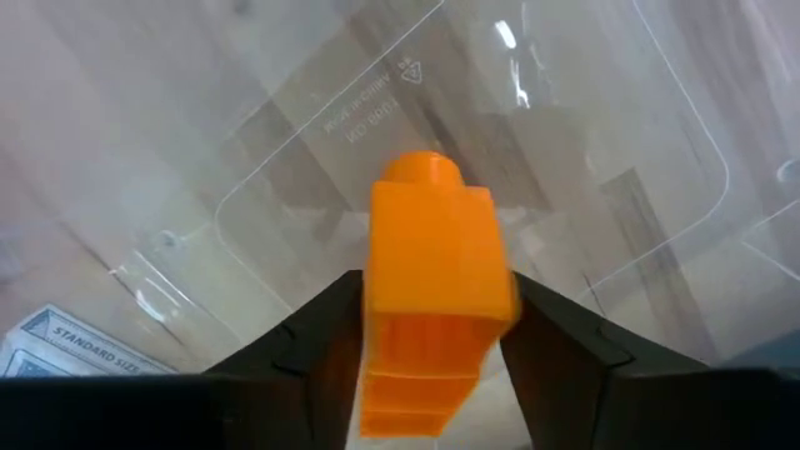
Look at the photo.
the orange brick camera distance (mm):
84
